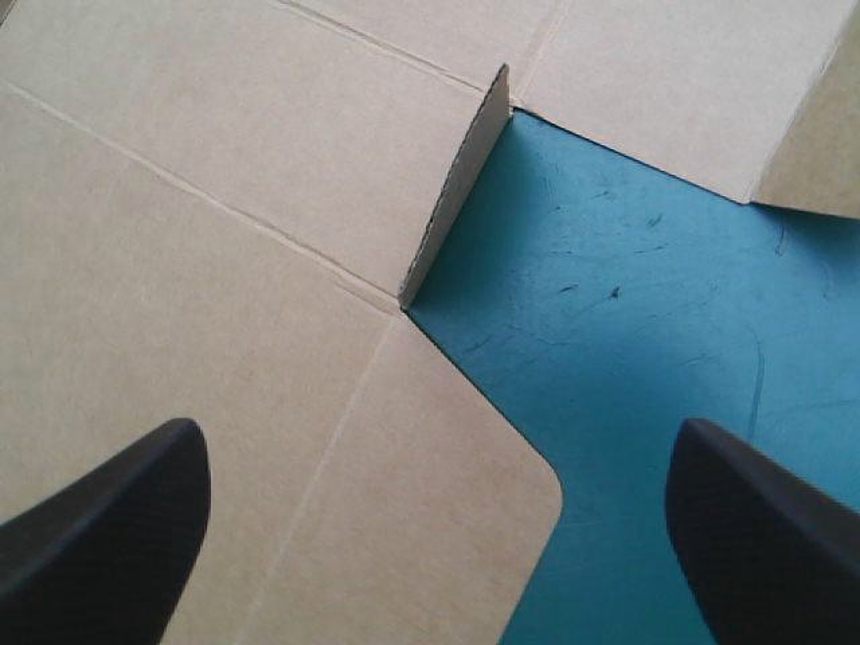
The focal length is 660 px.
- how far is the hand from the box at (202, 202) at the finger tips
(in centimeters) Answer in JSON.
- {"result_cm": 24}
